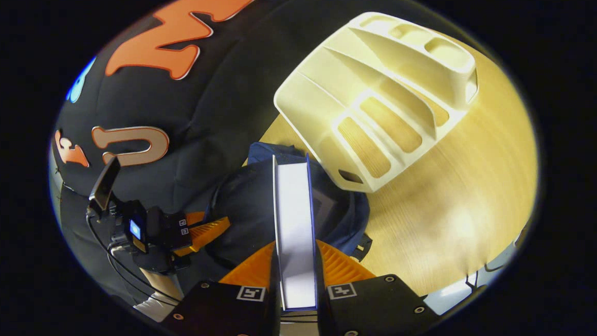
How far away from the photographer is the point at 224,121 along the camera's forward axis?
50.7cm

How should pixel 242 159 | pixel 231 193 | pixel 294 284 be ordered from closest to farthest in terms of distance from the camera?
pixel 294 284, pixel 231 193, pixel 242 159

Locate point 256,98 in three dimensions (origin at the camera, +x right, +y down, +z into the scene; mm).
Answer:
(-135, -264, 490)

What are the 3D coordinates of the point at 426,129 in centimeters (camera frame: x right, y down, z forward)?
(24.3, -8.5, 23.5)

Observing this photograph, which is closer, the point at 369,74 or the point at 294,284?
the point at 294,284

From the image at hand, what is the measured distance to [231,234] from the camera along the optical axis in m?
0.237

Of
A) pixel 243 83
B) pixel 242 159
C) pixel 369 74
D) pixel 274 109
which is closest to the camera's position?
pixel 369 74

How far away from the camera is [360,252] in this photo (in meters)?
0.304

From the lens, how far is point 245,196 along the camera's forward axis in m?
0.248

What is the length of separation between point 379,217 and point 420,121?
24.3cm

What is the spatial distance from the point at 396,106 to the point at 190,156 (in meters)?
0.685

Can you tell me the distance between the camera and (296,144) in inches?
20.36

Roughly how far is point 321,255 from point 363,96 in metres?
0.380

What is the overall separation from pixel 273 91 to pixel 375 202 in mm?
484

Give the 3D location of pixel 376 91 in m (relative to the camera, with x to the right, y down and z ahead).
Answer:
(0.184, -0.203, 0.315)

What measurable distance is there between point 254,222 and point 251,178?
0.081 meters

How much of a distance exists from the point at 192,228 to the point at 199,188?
0.620 m

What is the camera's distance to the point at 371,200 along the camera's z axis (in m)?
0.330

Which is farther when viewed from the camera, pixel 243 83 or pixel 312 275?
pixel 243 83

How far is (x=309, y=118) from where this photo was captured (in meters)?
0.347

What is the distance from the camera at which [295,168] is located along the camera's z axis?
13.7 cm

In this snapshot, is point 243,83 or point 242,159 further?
point 242,159

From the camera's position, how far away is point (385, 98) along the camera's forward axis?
0.298m
